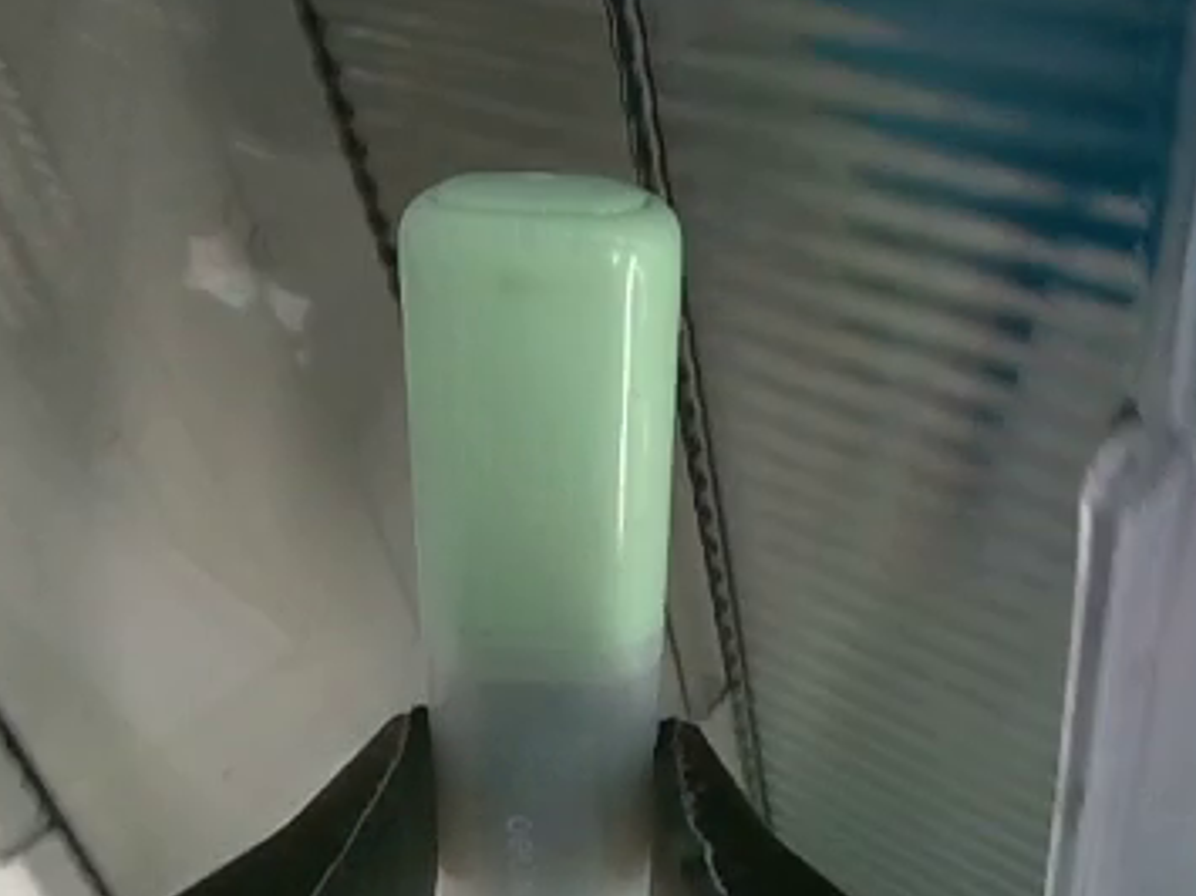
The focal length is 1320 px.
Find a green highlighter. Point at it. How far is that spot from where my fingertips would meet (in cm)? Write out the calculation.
Where the fingertips would meet: pixel (544, 739), depth ≈ 14.9 cm
Green highlighter: pixel (533, 402), depth ≈ 11.0 cm
Ahead = object depth - fingertip depth = 11.0 - 14.9 = -3.9 cm
Right of the fingertips ≈ 0.1 cm
Down from the fingertips ≈ -3.2 cm
Total distance = √(ahead² + right² + down²) = √((-3.9)² + 0.1² + (-3.2)²) = 5.0 cm
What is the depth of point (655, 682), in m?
0.130
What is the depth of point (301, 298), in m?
0.231
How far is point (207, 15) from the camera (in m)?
0.194
